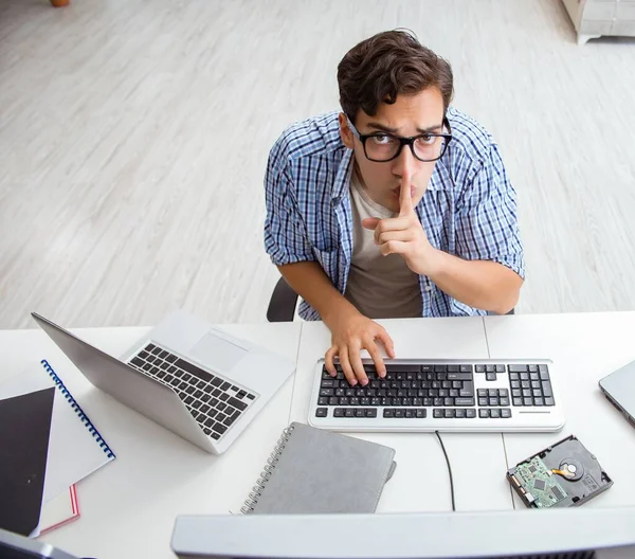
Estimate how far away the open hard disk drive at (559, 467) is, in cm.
97.1
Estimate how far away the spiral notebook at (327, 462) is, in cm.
101.6
